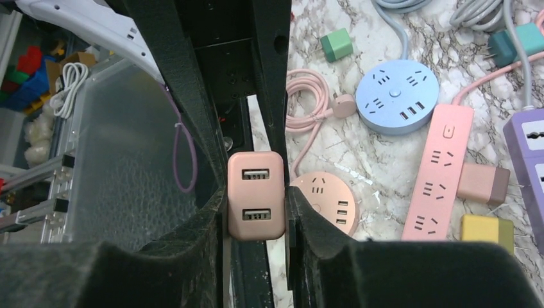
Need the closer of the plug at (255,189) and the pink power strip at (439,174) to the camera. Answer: plug
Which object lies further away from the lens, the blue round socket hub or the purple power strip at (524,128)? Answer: blue round socket hub
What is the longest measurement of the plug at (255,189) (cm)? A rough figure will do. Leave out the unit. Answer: 4
